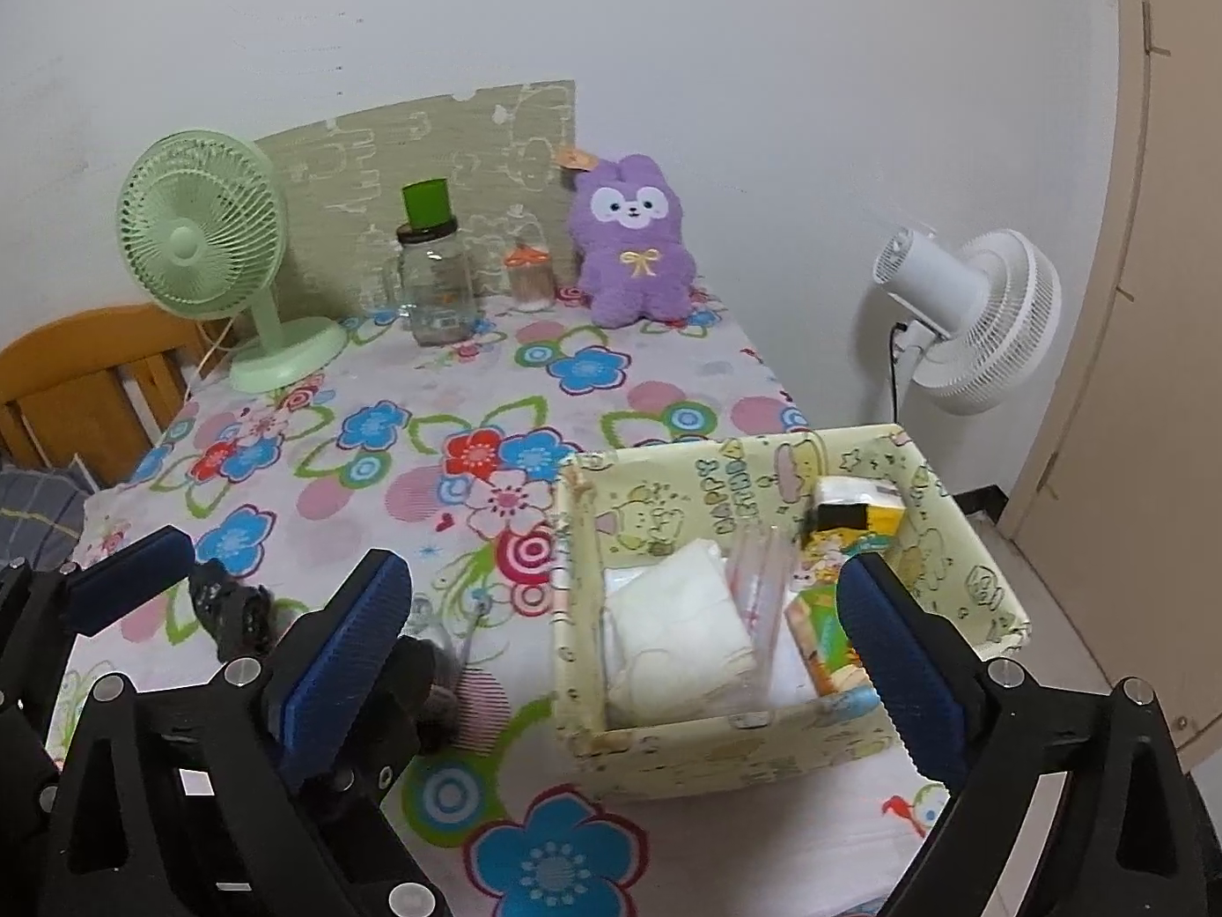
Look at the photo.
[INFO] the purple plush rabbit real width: 12.6 centimetres
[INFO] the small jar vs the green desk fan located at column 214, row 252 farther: the small jar
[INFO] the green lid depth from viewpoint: 52.9 centimetres
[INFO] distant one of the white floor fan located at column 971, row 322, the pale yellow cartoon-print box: the white floor fan
